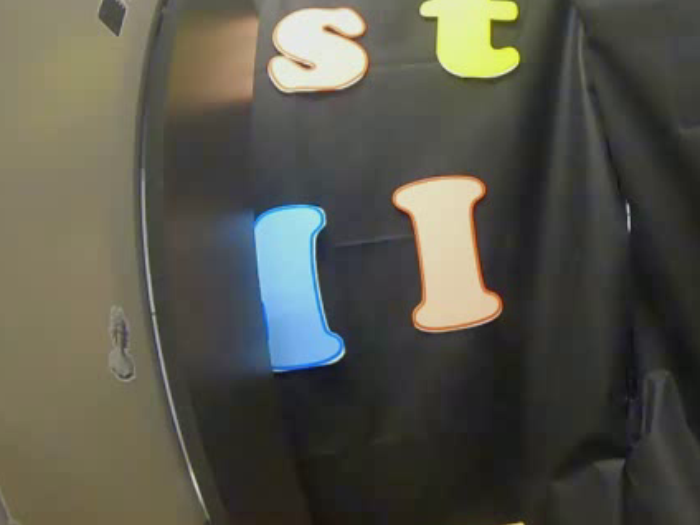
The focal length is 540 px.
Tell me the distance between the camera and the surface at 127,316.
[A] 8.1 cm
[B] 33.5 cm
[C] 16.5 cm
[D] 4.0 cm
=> B
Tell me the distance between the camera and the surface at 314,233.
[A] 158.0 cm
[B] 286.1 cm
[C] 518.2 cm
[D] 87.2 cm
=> D
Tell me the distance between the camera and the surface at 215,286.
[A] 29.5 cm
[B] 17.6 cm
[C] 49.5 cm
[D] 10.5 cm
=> C
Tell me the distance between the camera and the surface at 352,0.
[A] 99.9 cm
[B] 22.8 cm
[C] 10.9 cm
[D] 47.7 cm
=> A
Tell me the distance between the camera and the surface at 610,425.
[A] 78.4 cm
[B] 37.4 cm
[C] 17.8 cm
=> A
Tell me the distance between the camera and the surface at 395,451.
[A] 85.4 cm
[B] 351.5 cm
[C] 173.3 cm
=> A
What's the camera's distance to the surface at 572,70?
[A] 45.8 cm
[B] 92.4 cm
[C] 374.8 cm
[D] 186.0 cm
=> B
